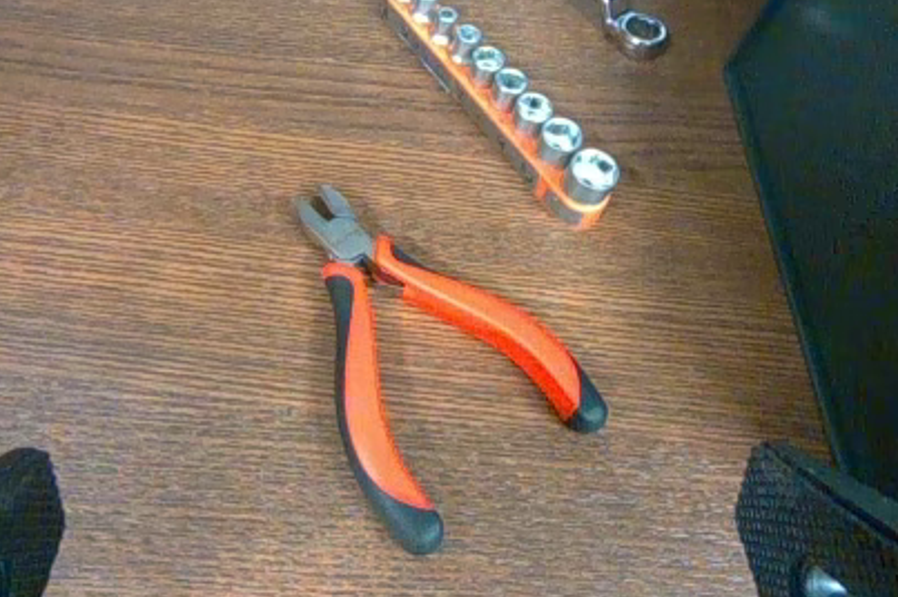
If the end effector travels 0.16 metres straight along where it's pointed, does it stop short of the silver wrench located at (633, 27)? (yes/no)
Yes
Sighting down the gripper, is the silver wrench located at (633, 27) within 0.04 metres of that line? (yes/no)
No
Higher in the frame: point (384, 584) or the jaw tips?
In the frame, the jaw tips appear higher than point (384, 584).
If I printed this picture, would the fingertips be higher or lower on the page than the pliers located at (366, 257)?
The fingertips are lower in the picture.
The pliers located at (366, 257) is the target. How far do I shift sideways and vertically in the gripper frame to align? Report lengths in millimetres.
It's 11 millimetres to the left and 30 millimetres down in the gripper's frame.
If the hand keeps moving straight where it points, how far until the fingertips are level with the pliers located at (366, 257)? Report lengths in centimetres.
11.9 centimetres.
